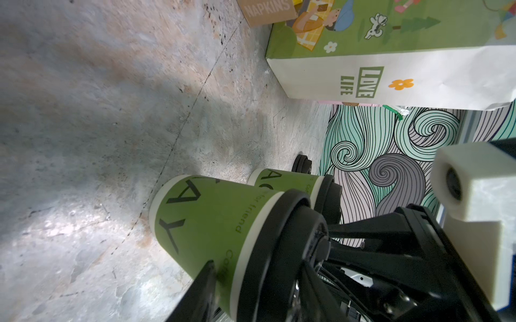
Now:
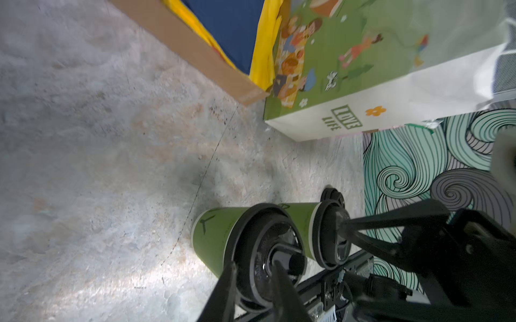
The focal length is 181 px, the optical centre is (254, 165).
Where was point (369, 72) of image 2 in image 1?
[432, 30]
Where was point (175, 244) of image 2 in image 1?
[135, 222]
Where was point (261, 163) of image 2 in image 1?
[254, 116]
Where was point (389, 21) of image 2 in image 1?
out of view
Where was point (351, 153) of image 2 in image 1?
[321, 122]
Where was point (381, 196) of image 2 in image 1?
[330, 167]
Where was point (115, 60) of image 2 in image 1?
out of view
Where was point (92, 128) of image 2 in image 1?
out of view
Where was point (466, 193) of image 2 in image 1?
[394, 174]
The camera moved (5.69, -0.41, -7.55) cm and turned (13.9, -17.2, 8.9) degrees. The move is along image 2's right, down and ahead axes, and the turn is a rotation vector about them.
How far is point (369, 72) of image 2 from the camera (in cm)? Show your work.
Match in image 1: (432, 30)
Lens distortion: small, but non-square pixels can throw off triangulation
Estimated depth: about 21.8 cm
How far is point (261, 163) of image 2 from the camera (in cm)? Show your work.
Match in image 1: (254, 116)
Lens distortion: small
Corrected for the turn = (254, 116) rotated by (-13.9, 17.2, -8.9) degrees = (305, 156)
Parallax in x = 305 - 261 = 44 px
Pixels from centre = 305 - 254 = 51 px
Depth = (focal length * move right - pixels from centre * move ahead) / parallax = (181 * 5.69 - 51 * (-7.55)) / 44 = (1029.89 - (-385.05)) / 44 = 1414.94 / 44 = 32.2 cm
